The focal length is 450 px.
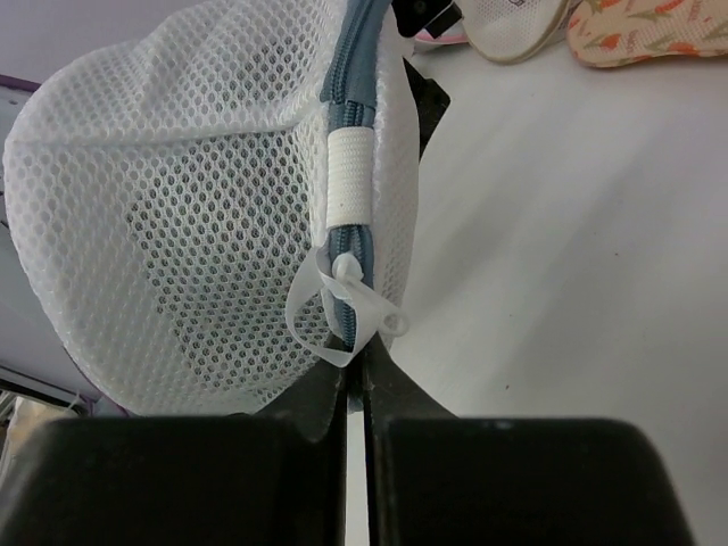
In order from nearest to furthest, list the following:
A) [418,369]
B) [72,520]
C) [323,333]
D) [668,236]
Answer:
[72,520], [323,333], [668,236], [418,369]

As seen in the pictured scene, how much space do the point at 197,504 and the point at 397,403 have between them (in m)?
0.059

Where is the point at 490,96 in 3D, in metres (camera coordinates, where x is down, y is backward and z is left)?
(-0.230, -0.572, -0.167)

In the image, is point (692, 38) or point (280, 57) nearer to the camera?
point (280, 57)

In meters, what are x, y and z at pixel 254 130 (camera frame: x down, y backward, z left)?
(-0.047, -0.145, 0.035)

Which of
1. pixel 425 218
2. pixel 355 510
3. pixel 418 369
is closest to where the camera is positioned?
pixel 355 510

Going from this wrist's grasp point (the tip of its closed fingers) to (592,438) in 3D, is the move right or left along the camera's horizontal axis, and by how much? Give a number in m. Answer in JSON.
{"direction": "right", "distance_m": 0.019}

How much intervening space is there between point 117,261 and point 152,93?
2.27 inches

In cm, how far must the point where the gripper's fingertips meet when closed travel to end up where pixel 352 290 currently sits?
3.9

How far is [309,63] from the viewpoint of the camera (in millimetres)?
144

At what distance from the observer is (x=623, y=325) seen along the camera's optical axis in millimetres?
320

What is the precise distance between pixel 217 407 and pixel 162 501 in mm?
158

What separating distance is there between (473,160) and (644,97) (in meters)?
0.176

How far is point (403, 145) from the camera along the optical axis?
13.8cm

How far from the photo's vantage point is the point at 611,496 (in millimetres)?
30

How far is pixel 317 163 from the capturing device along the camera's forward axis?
0.440 feet

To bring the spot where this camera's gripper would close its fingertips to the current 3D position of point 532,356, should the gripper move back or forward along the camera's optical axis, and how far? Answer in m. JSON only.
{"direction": "forward", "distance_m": 0.201}

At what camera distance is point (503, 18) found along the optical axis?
0.564m

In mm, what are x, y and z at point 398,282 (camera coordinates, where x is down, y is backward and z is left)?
(3, -143, -12)

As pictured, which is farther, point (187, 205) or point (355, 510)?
point (355, 510)

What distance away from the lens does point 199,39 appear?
152 mm

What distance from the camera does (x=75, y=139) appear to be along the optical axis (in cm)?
14.5

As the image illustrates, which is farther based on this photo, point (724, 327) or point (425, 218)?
point (425, 218)

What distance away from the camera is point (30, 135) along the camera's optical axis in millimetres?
144

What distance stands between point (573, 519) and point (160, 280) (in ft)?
0.507

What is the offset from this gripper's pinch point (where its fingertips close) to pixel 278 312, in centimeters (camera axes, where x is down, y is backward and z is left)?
(-0.7, -1.1, 2.8)

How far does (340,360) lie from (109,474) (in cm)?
8.3
